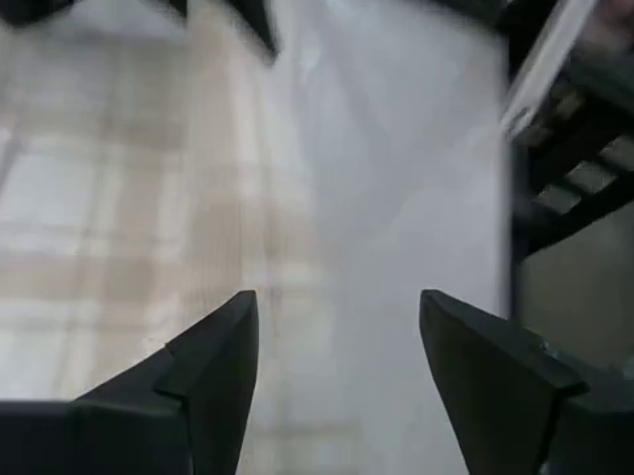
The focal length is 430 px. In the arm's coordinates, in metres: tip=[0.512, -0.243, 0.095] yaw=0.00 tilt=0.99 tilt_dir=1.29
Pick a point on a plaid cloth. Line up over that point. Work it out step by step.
Plaid cloth: at (71, 199)
Where the gripper would land: (245, 394)
Gap right in the image ~ -0.086 m
Gap up in the image ~ 0.077 m
Image right, in the arm's axes = (cos(yaw), sin(yaw)) = (cos(0.00), sin(0.00)) = (1.000, 0.000)
Image up, in the arm's axes = (-sin(yaw), cos(yaw)) = (0.000, 1.000)
Move = gap right * image right + gap up * image up = -0.086 * (1.000, 0.000) + 0.077 * (0.000, 1.000) = (-0.086, 0.077) m
New position = tip + move = (0.512, -0.243) + (-0.086, 0.077) = (0.426, -0.166) m
Distance to move = sqrt((-0.086)**2 + 0.077**2) = 0.115 m
Lined up before the move (within 0.02 m)? 0.115 >= 0.02, so no
